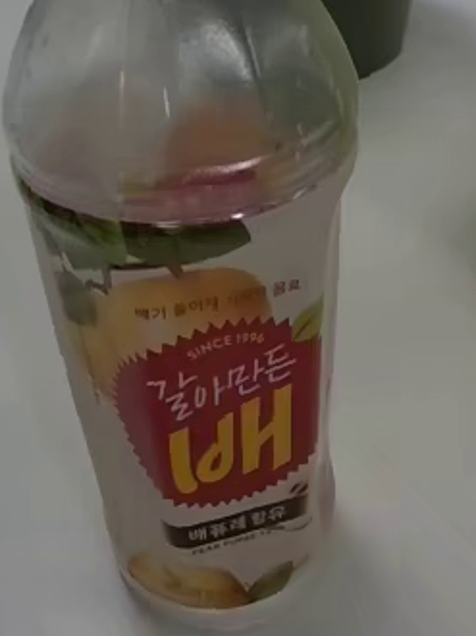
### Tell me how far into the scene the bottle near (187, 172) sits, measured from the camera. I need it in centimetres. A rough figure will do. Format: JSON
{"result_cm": 12}

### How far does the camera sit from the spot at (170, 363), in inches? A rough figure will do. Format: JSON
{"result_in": 6}

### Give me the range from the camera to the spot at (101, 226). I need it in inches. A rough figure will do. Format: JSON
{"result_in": 5}

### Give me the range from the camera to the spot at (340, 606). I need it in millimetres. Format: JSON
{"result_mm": 219}

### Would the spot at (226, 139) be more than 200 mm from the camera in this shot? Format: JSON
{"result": false}

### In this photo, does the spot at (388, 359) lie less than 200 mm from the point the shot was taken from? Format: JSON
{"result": false}

